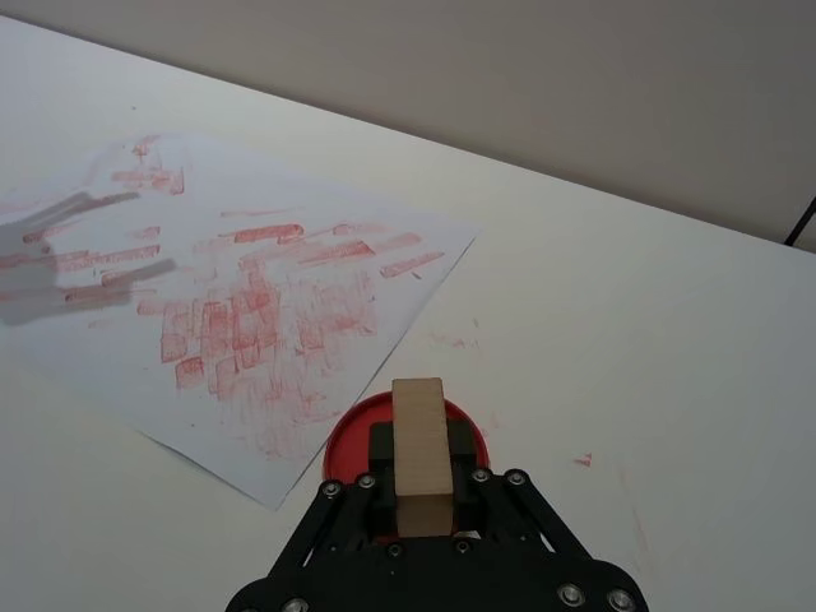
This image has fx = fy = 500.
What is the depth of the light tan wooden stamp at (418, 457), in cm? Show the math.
Physical size ~ 1.6 cm
Opposite edges: (395, 458), (450, 456)
Apparent size = sqrt((450 - 395)**2 + (458 - 456)**2) = 55 px
Distance = focal length * physical size / apparent size = 500 * 1.6 / 55 = 14.5 cm
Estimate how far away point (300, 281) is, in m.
0.286
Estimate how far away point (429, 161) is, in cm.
37.9
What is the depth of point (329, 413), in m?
0.227
